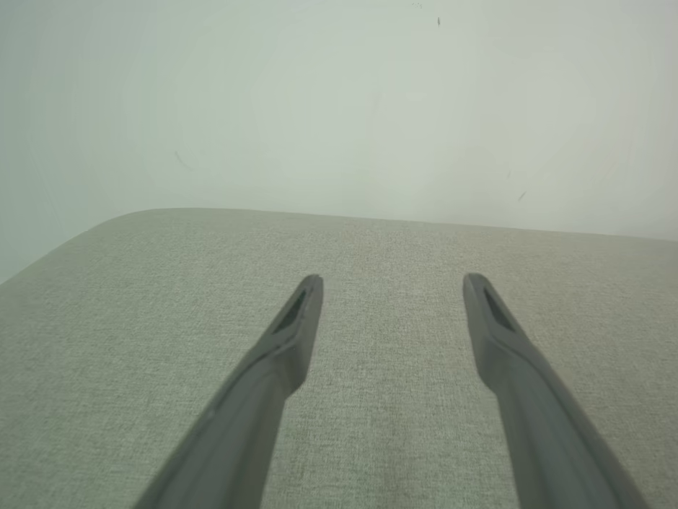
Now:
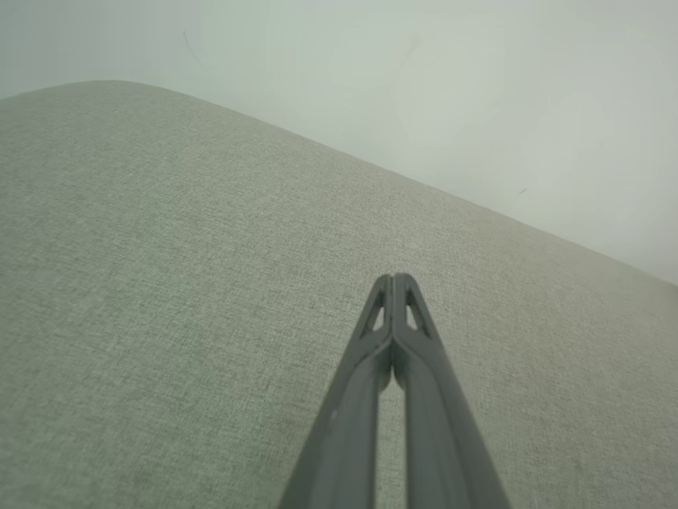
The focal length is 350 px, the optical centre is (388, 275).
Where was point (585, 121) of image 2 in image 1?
[557, 114]
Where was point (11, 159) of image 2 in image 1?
[50, 319]
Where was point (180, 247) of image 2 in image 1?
[204, 359]
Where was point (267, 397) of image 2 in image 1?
[305, 484]
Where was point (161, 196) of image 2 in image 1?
[180, 315]
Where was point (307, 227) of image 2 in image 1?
hidden
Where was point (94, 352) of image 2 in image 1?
[148, 480]
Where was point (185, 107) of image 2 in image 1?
[187, 222]
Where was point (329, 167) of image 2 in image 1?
[324, 238]
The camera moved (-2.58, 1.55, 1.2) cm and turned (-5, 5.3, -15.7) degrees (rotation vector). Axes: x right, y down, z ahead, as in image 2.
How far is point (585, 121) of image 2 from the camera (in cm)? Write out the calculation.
Same point in image 1: (557, 114)
Lens distortion: small
Corrected for the turn = (557, 114) rotated by (5, -5.3, 15.7) degrees = (565, 132)
Shift in x = 565 − 585 = -20 px
Pixels from centre = 565 − 388 = 177 px
Depth = (focal length × move right − pixels from centre × move ahead) / shift = (350 × (-2.58) − 177 × 1.2) / (-20) = (-903 − 212.4) / (-20) = -1115.4 / (-20) = 55.8 cm
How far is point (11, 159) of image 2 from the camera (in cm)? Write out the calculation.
Same point in image 1: (50, 319)
Lens distortion: too large to triangulate
Depth ≈ 21.9 cm
